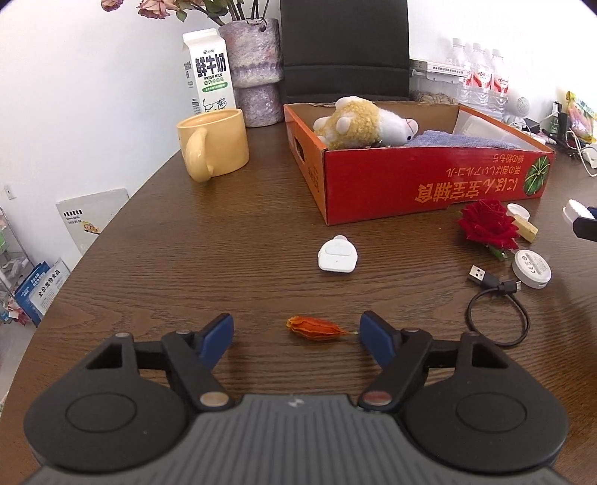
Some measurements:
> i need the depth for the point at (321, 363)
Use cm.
14.7
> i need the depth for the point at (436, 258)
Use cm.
20.3
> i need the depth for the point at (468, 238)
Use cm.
19.7
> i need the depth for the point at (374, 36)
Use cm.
41.0
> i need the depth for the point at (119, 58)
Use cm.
50.8
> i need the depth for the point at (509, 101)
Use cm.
49.2
